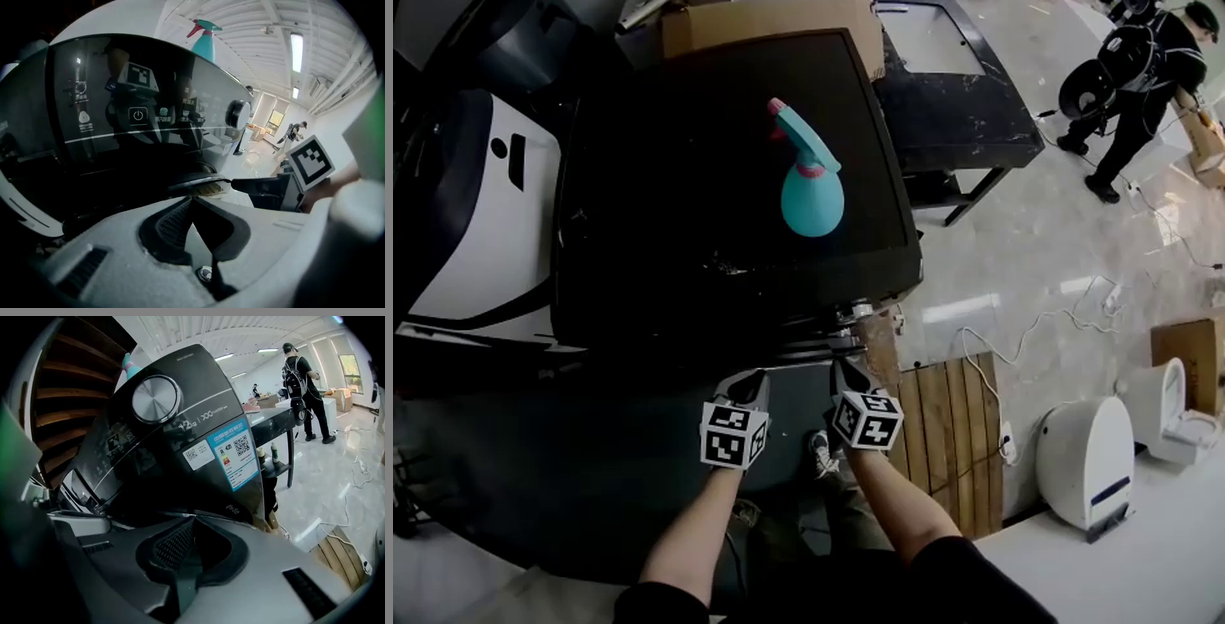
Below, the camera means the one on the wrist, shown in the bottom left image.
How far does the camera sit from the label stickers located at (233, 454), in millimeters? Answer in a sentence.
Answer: The label stickers located at (233, 454) appears at a camera distance of 140 millimeters.
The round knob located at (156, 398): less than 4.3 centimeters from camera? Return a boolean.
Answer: false
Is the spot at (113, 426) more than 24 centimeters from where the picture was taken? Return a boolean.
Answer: false
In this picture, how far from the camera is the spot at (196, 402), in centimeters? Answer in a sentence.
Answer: The z-distance from the camera to the spot at (196, 402) is 10.9 centimeters.
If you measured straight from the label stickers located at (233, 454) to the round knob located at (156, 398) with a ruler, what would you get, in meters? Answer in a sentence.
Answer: Measured point to point, the label stickers located at (233, 454) and the round knob located at (156, 398) are 0.132 meters apart.
